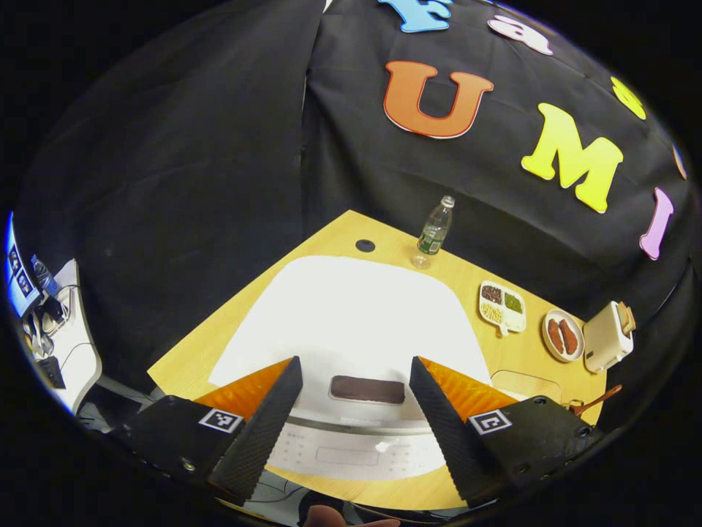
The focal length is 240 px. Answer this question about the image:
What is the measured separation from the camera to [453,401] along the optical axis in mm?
88

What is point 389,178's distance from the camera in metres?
0.652

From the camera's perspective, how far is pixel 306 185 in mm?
789

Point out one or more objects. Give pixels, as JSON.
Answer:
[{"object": "toaster", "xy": [606, 337]}, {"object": "wooden spoon handle", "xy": [605, 396]}, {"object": "white rice cooker", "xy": [352, 322]}]

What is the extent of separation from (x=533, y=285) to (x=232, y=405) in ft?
2.839

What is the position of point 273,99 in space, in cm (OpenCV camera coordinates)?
(-23.4, -53.4, 48.6)

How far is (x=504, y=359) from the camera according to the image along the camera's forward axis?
361 mm

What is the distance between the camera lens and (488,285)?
0.516 meters

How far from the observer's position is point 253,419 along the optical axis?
0.073m

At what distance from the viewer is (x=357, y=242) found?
0.594 metres

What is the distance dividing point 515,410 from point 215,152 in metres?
0.745

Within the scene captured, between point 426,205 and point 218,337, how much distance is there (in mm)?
649

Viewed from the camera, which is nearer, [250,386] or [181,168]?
[250,386]

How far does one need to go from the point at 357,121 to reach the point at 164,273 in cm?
80.3

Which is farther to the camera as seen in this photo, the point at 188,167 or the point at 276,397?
the point at 188,167

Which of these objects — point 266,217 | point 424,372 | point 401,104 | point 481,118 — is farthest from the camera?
point 266,217

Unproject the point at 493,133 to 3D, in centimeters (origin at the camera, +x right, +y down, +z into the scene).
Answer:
(37.1, -39.5, 44.1)

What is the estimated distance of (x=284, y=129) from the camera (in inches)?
23.03
